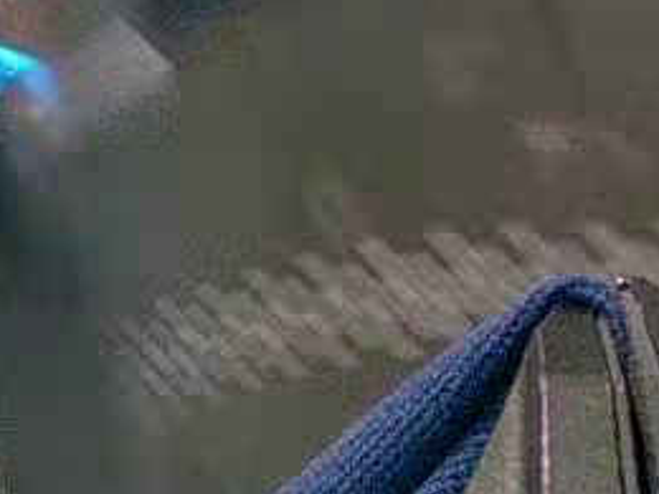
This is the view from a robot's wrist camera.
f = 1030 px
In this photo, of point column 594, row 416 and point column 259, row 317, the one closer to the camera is point column 594, row 416.
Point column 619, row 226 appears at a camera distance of 26.4 cm.
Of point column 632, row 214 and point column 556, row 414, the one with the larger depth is point column 632, row 214.
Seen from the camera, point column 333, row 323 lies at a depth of 32.8 cm.
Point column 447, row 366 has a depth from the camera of 10.3 cm.
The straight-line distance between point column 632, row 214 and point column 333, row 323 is 10.7 cm.
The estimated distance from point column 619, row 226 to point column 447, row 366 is 17.4 cm.
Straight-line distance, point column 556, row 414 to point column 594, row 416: 0.3 cm.
